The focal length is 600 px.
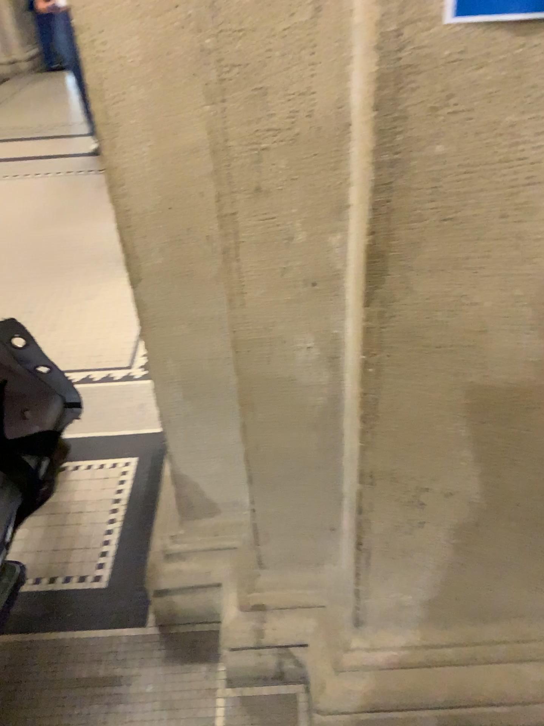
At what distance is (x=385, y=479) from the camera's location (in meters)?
0.92

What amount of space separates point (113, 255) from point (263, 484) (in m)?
2.48

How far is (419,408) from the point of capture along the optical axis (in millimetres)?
842

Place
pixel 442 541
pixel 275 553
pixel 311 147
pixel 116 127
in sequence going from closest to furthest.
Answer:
pixel 311 147
pixel 116 127
pixel 442 541
pixel 275 553

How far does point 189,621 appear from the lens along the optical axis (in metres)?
1.48

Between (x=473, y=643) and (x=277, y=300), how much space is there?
0.78 metres

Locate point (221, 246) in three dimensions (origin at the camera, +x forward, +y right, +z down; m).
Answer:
(0.85, -0.07, -0.16)

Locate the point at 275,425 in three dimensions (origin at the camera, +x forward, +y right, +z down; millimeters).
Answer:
(1039, 3, 111)

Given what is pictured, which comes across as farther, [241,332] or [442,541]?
[442,541]

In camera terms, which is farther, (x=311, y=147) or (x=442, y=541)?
(x=442, y=541)

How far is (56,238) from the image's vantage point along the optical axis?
3.53 metres

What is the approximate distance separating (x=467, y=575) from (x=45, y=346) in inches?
78.6

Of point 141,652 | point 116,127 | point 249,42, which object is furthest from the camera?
point 141,652

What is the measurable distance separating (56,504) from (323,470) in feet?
3.48

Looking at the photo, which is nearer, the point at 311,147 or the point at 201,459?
the point at 311,147

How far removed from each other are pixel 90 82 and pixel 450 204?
54cm

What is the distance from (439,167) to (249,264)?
31cm

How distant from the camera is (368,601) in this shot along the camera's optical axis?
111 cm

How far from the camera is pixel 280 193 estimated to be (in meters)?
0.81

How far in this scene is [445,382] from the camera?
82 cm

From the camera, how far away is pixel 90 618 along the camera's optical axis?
4.99 feet

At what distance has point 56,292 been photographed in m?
2.96

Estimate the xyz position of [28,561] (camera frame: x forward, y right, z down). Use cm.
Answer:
(166, -67, 55)
